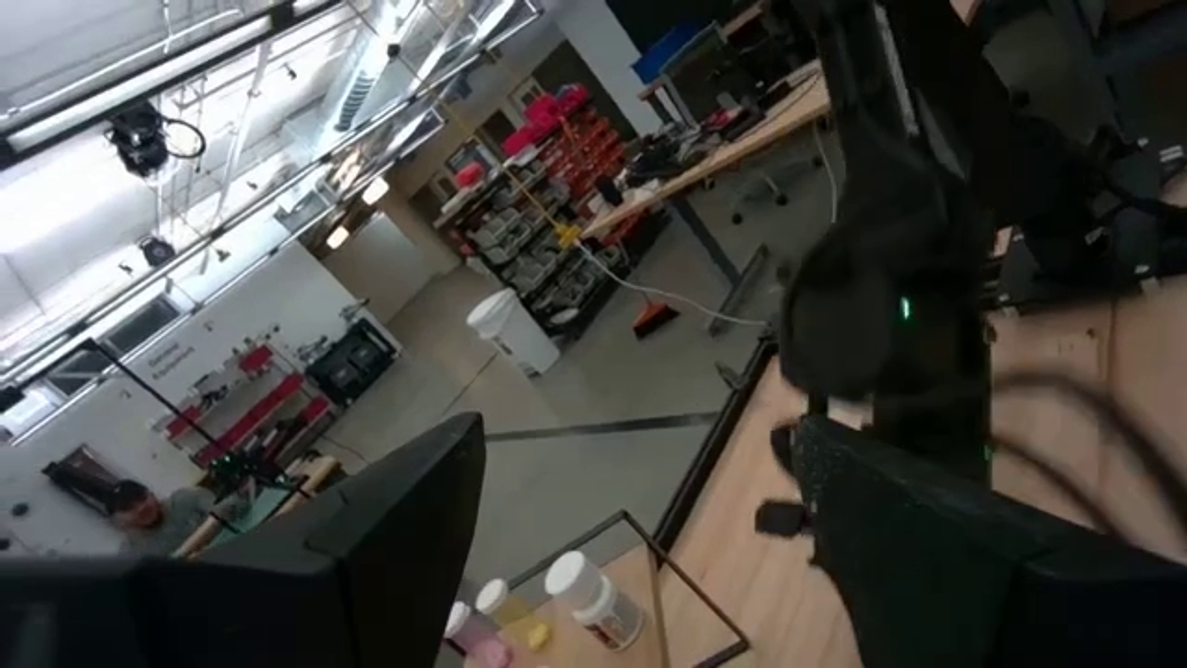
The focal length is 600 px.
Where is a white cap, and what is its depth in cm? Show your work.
Pixel: (575, 576)
Edges: (553, 566), (599, 595)
Apparent span = √((599 - 553)² + (595 - 566)²) = 54 px
Physical span ≈ 3.6 cm
Depth = focal length × physical span / apparent span = 600 × 3.6 / 54 = 40.0 cm
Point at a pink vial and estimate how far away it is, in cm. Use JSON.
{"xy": [472, 629], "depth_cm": 45.8}
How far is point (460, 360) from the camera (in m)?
4.890
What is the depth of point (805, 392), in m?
0.281
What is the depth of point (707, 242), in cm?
309.0
